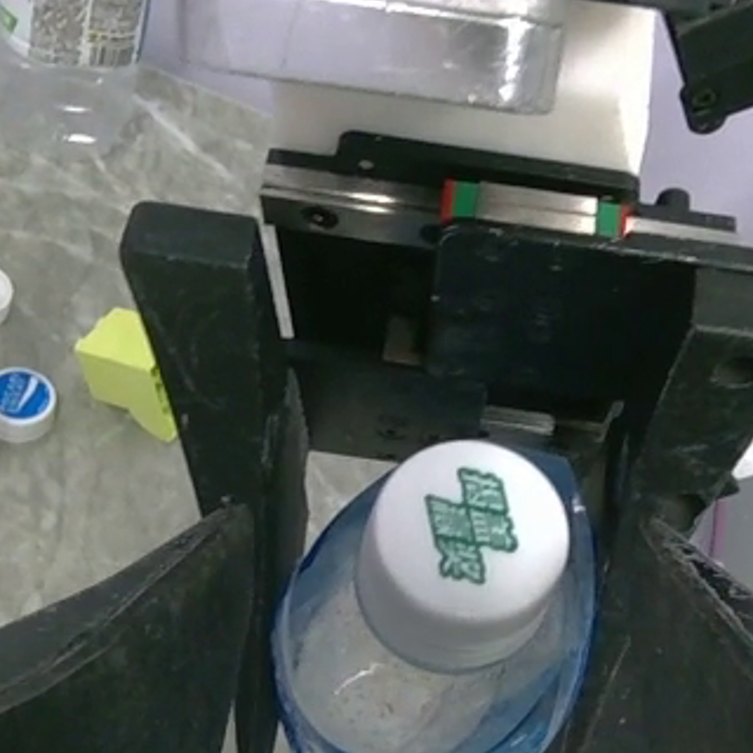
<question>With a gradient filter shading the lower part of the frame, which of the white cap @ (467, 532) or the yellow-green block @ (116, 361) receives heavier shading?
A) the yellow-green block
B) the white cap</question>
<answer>B)</answer>
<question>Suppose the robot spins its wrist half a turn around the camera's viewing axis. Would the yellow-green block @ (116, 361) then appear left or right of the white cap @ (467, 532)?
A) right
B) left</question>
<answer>A)</answer>
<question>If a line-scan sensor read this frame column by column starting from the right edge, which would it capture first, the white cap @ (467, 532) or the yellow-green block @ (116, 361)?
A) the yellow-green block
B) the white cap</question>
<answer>B)</answer>
